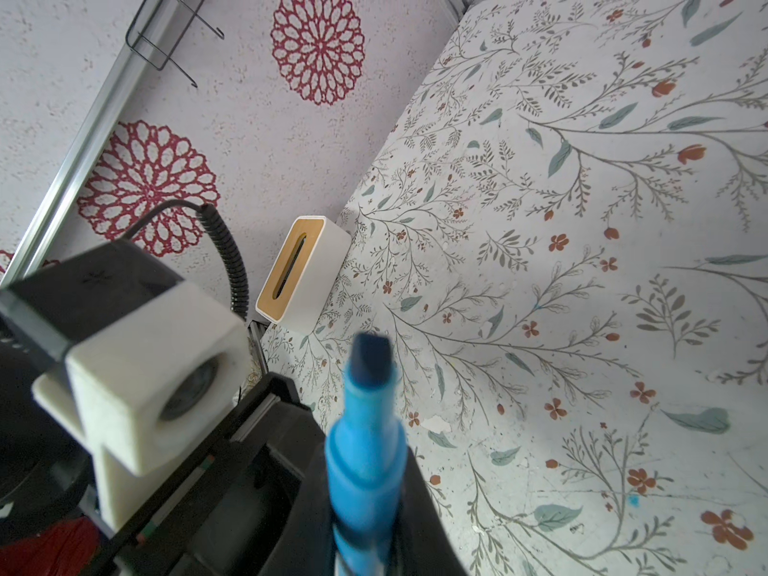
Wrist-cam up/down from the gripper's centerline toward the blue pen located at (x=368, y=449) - Up
